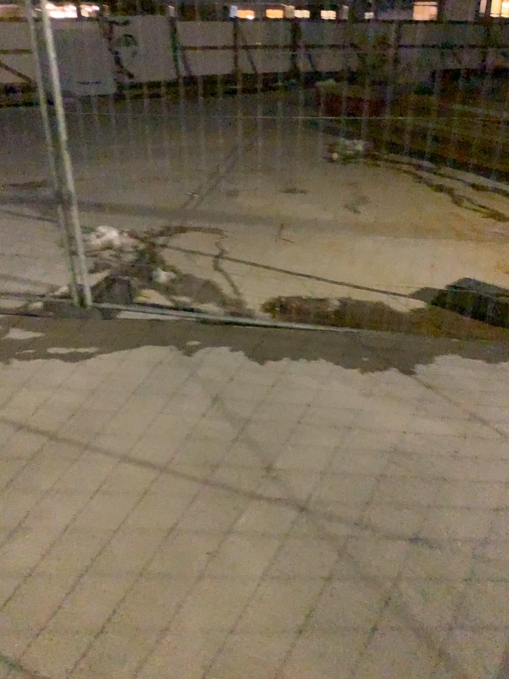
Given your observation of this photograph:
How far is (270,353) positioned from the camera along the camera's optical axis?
307cm

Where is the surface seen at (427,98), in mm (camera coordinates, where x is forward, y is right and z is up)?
(2703, 832, 1122)

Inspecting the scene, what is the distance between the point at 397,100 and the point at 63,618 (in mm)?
2568

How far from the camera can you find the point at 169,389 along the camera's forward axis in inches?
109

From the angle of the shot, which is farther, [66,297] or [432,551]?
[66,297]

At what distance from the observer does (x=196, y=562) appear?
178cm

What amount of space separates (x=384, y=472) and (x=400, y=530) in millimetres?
301

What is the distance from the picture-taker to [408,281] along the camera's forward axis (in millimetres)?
4391

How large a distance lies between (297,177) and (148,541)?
2052mm

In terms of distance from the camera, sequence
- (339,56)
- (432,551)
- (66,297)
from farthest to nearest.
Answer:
1. (66,297)
2. (339,56)
3. (432,551)

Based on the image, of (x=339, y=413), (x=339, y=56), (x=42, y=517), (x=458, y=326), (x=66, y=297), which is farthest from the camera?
(x=66, y=297)

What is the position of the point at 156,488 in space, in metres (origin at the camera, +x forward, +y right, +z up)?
(2.12, -0.36, -0.59)

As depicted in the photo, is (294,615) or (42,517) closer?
(294,615)

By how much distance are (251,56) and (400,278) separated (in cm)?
222

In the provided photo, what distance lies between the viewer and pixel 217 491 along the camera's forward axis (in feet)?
6.84

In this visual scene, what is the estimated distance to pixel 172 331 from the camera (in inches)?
134

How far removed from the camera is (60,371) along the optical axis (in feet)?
9.92

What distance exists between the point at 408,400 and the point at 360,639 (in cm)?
126

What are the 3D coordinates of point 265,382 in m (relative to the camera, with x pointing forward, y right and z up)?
(2.78, 0.06, -0.25)

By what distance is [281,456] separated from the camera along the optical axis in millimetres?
2252

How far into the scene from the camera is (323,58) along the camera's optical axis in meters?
2.73

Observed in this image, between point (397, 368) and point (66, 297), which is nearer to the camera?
point (397, 368)

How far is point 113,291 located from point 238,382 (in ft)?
5.44
